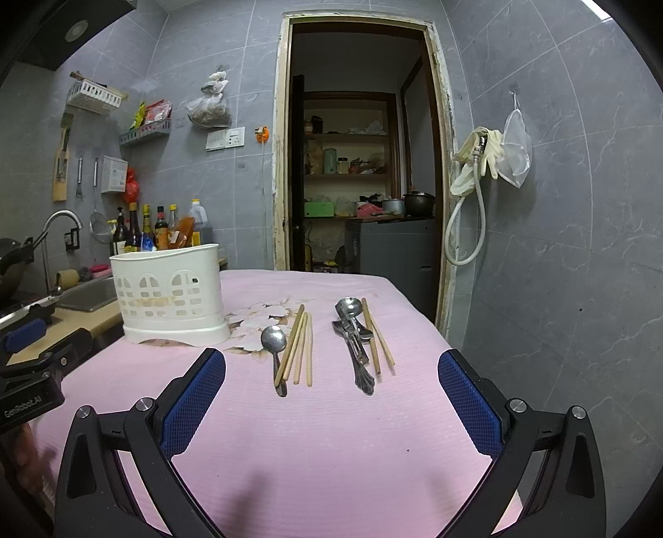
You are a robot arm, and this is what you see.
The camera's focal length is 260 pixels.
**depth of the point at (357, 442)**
Approximately 16.2 centimeters

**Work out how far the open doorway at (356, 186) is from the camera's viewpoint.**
Approximately 222.5 centimeters

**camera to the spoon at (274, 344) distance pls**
Approximately 31.8 centimeters

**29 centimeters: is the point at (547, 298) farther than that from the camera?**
Yes

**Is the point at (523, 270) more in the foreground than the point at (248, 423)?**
No

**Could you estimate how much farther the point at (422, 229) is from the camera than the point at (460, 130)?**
Approximately 50.0 centimeters

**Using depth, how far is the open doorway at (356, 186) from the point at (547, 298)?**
Approximately 194.3 centimeters

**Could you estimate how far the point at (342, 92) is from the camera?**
Approximately 190.0 centimeters

